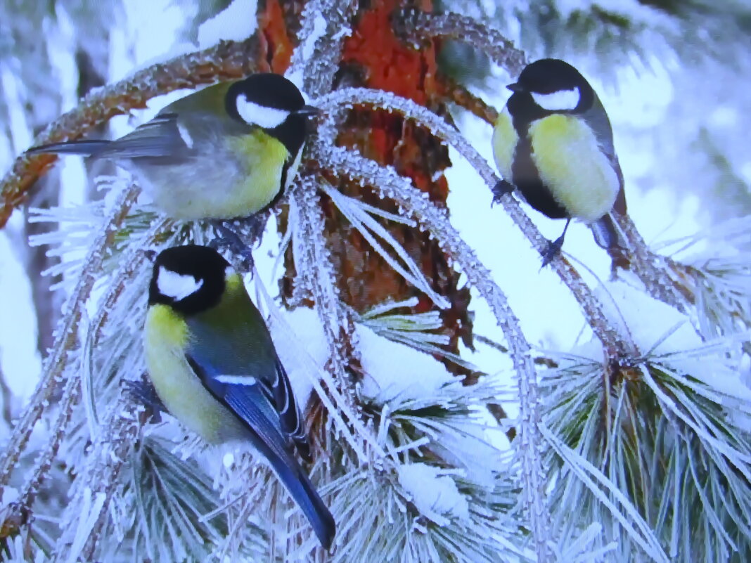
Not the pixel distance, the real one: how far is the pine branch at (509, 205) from the great tit at (224, 368) (millimetres)? 130 millimeters
What distance is the great tit at (224, 368) from the camera at (millimetres)? 448 millimeters
890 millimeters — is the pine branch at (509, 205) closer than that to the camera? Answer yes or no. Yes
